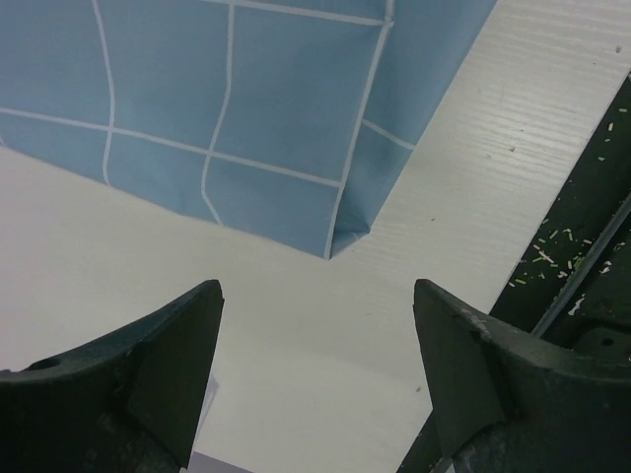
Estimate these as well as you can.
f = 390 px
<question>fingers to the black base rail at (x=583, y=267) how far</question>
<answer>184 mm</answer>
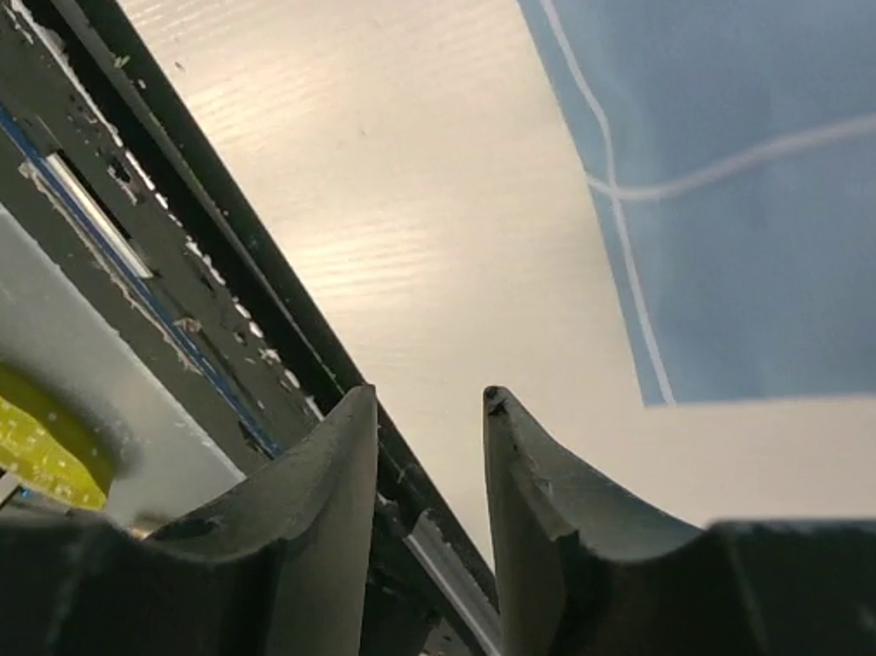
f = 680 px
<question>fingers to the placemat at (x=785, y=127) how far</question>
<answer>105 mm</answer>
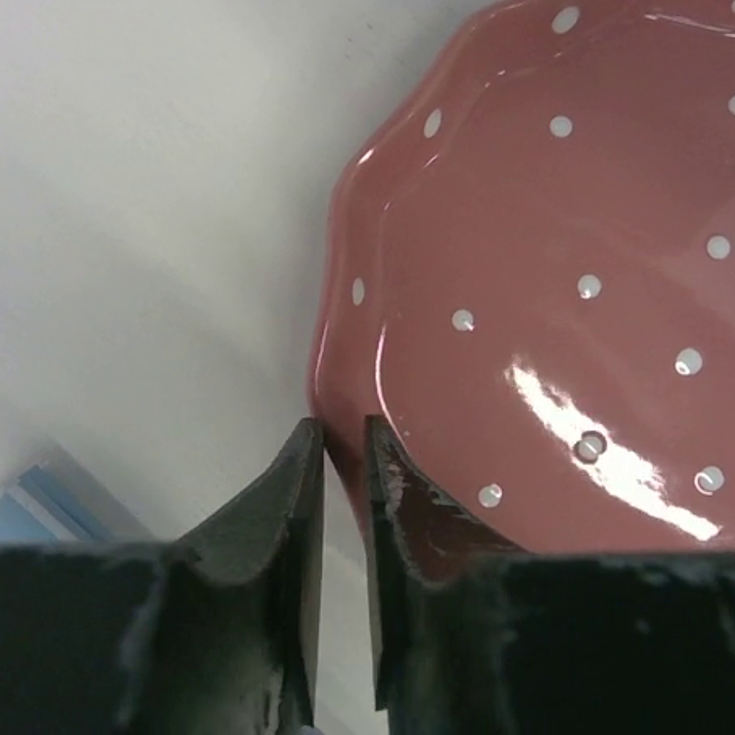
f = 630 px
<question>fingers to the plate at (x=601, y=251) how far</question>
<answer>79 mm</answer>
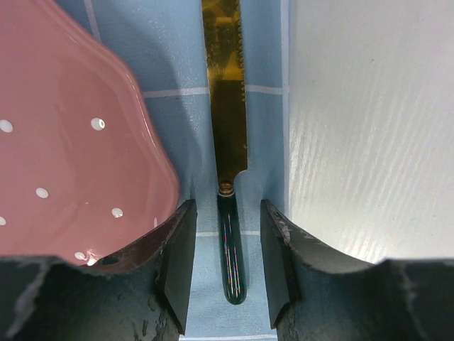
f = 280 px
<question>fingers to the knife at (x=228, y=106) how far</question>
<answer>53 mm</answer>
